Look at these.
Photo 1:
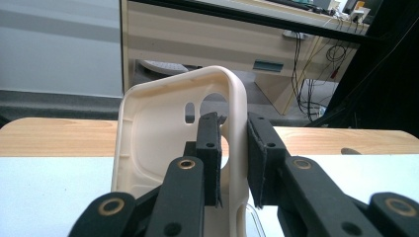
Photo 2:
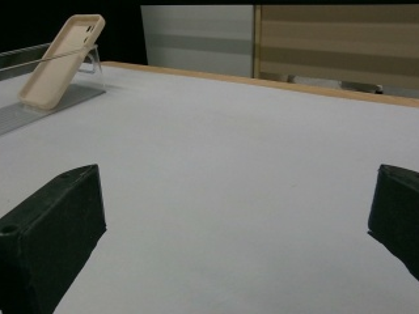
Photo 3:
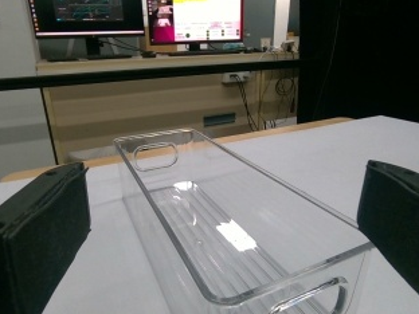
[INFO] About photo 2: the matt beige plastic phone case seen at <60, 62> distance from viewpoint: 39.3 cm
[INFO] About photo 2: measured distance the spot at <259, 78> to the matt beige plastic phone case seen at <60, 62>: 132.2 cm
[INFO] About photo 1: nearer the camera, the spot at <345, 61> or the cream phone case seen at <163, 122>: the cream phone case seen at <163, 122>
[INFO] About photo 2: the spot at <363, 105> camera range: 36.9 cm
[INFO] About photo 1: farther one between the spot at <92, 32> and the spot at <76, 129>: the spot at <92, 32>
